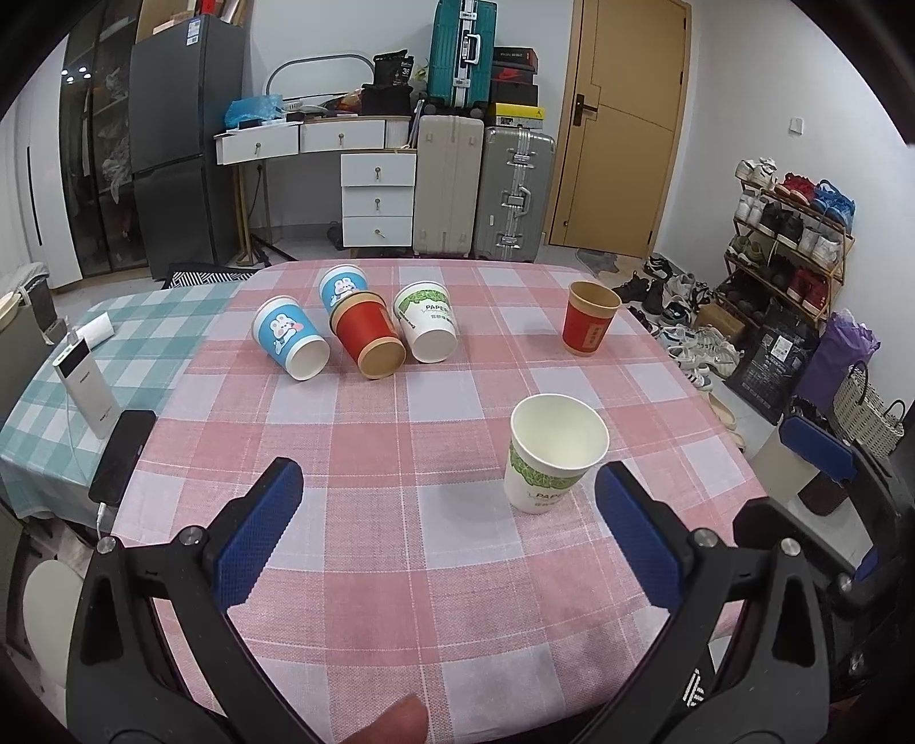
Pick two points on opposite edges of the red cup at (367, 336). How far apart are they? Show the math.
Real size: about 6.0 cm
Opposite edges: (347, 351), (390, 320)
Size in the image = sqrt((390 - 347)^2 + (351 - 320)^2) = 53 px
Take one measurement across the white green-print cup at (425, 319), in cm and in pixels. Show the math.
Real size: about 10.6 cm
Opposite edges: (417, 282), (435, 362)
Size in the image = sqrt((435 - 417)^2 + (362 - 282)^2) = 82 px
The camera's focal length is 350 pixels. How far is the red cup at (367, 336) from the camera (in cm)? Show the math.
Depth = focal length * real size / size in the image = 350 * 6.0 / 53 = 39.6 cm
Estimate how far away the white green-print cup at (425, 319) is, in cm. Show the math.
Depth = focal length * real size / size in the image = 350 * 10.6 / 82 = 45.2 cm
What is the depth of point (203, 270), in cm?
155.1
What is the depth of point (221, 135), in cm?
118.7
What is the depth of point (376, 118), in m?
1.316
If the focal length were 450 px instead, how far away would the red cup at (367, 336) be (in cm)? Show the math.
Depth = focal length * real size / size in the image = 450 * 6.0 / 53 = 50.9 cm
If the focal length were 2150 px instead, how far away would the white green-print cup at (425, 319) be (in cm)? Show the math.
Depth = focal length * real size / size in the image = 2150 * 10.6 / 82 = 277.9 cm
